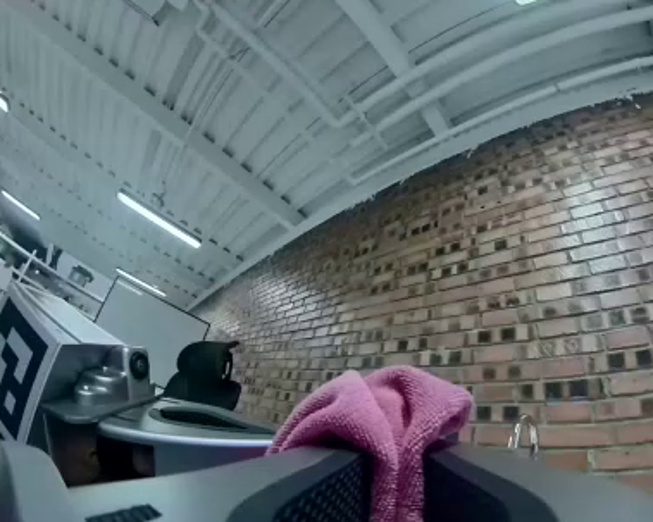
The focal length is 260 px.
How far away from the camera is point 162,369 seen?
8.444 ft

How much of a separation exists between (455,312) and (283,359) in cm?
106.2

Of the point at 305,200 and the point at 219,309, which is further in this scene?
the point at 219,309

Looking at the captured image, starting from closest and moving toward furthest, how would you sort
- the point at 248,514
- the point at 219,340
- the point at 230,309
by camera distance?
the point at 248,514 → the point at 219,340 → the point at 230,309

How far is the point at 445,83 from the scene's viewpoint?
4.171 ft

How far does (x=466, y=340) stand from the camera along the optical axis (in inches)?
28.68

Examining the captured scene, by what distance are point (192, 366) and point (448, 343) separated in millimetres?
860

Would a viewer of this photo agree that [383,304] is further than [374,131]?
No

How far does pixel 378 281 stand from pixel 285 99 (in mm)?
1614

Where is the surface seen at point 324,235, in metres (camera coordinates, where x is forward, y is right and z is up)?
(2.049, -0.015, 0.198)

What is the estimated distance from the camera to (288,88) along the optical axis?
6.120 feet

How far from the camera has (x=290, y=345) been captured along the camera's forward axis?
59.92 inches

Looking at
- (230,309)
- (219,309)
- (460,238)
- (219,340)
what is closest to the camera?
(460,238)

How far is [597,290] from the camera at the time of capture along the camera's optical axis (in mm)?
479

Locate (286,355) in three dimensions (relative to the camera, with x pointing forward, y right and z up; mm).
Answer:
(1490, -248, -544)

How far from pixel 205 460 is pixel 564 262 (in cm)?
95.2

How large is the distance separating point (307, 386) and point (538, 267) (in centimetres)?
113.1

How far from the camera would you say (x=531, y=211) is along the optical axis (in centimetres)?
80.6

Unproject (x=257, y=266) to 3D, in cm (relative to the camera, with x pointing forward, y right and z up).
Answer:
(292.7, -75.1, -4.8)

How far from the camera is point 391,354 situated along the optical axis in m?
0.933

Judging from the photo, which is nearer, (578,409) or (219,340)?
(578,409)

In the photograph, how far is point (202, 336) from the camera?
287.8 cm

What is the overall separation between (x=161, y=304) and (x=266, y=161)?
1811 millimetres
